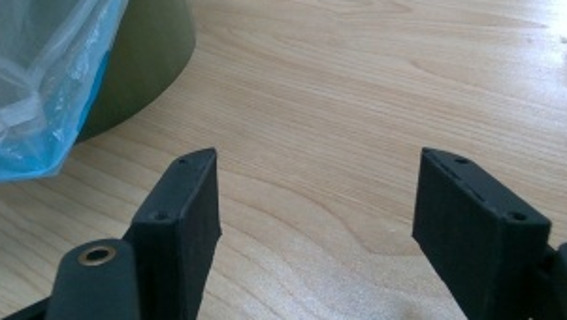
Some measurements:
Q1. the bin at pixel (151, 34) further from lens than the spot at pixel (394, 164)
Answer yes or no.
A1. yes

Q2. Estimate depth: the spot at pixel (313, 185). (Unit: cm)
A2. approximately 16.9 cm

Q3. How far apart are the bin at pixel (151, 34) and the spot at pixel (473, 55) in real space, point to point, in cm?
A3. approximately 16.6 cm

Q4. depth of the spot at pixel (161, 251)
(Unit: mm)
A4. approximately 74 mm

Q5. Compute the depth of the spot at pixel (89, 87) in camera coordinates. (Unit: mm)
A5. approximately 145 mm

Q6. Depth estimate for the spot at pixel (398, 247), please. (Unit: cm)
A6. approximately 14.5 cm

